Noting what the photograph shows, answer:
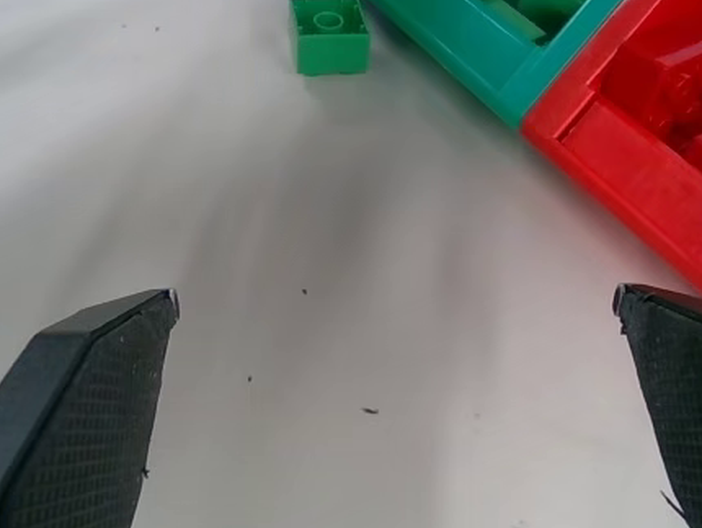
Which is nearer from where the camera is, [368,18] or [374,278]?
[374,278]

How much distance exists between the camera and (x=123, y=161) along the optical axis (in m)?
0.236

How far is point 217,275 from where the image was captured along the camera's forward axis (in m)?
0.210

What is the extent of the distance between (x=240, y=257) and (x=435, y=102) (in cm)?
11.1

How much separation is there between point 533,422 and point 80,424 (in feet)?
0.476

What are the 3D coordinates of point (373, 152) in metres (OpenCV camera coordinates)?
(0.009, -0.043, 0.248)

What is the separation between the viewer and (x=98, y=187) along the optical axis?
0.229 meters

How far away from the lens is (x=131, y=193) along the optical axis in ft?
0.747

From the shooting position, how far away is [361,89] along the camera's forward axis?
0.270m

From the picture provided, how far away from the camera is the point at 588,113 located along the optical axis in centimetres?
21.3

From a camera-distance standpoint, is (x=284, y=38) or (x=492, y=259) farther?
(x=284, y=38)

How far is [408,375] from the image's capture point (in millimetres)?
192

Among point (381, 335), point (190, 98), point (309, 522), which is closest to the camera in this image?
point (309, 522)

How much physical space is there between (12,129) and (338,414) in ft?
0.539

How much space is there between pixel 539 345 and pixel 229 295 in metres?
0.099

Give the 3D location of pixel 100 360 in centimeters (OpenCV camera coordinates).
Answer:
(-2.7, 1.0, 7.1)

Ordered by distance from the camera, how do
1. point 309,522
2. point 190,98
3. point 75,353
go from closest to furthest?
point 75,353 < point 309,522 < point 190,98

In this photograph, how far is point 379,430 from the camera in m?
0.181

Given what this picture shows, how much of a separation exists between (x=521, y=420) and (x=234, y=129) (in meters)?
0.150

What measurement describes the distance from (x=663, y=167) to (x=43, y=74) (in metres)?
0.236

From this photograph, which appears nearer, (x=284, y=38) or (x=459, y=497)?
(x=459, y=497)

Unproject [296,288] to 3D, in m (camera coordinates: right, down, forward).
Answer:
(-0.017, 0.008, 0.209)

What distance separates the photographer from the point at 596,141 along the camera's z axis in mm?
212
